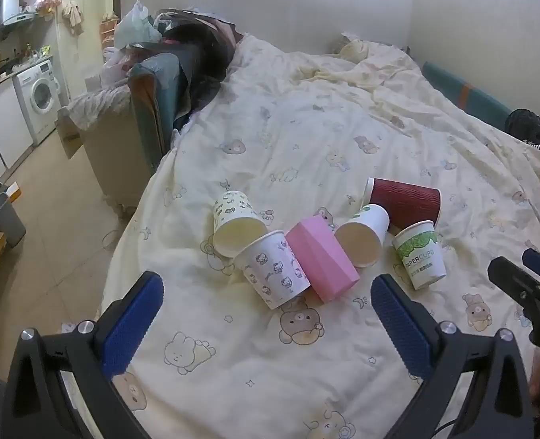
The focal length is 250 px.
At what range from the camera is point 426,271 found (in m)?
0.28

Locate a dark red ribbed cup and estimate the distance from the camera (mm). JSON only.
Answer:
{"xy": [405, 202], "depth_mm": 344}

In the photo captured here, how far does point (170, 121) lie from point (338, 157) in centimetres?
39.9

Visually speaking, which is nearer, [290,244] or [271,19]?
[290,244]

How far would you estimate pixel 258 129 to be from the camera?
52.5 cm

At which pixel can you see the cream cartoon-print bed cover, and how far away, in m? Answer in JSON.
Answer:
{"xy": [305, 140], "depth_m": 0.545}

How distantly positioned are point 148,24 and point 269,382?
1.28m

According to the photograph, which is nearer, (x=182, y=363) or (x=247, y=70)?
(x=182, y=363)

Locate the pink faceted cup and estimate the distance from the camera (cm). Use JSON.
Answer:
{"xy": [322, 265], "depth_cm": 27.6}

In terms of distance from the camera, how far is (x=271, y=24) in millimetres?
1185

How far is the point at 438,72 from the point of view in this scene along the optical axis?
1055 millimetres

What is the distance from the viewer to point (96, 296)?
755 mm

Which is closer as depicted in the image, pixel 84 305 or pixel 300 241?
pixel 300 241

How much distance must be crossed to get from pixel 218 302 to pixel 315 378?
0.466ft

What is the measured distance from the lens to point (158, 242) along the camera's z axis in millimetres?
293

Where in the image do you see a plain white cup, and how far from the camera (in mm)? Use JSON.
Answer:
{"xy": [364, 236], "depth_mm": 299}

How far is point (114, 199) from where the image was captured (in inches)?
35.74

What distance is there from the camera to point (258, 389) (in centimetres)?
20.1

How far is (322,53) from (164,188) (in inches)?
61.02

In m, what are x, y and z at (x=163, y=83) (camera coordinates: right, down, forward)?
(-0.230, -0.289, 0.433)

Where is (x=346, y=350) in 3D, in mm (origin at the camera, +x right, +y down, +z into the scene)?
(86, 150, 241)
